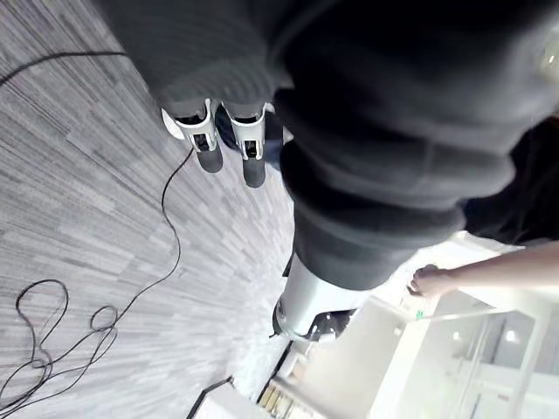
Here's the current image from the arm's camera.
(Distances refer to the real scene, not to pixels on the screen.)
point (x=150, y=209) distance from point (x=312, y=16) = 40.9 inches
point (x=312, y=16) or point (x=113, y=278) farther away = Point (x=113, y=278)
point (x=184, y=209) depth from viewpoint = 44.4 inches
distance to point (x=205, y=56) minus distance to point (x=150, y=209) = -33.6 inches
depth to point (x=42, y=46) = 20.8 inches
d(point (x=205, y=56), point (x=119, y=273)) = 42.4 inches
